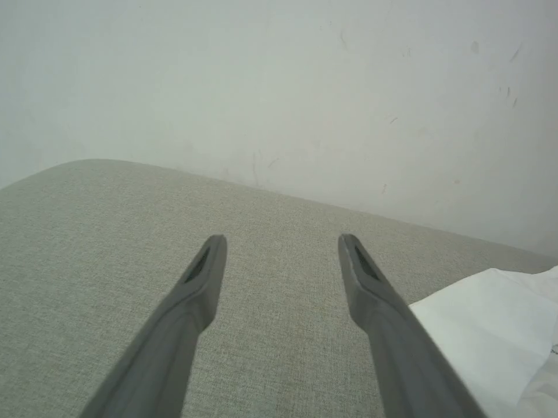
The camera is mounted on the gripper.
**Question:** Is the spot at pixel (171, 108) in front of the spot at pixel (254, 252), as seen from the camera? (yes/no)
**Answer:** No.

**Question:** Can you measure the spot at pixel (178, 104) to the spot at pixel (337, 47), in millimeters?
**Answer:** roughly 311 mm

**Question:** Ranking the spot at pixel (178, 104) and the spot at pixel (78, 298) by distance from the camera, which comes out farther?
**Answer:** Probably the spot at pixel (178, 104).

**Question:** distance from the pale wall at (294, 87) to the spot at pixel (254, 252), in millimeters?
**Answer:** That's roughly 321 mm.

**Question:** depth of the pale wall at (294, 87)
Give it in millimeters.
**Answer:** The camera is 480 mm from the pale wall at (294, 87).

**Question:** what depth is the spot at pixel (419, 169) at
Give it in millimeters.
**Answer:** 516 mm from the camera.

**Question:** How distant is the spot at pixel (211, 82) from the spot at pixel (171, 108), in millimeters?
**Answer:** approx 104 mm

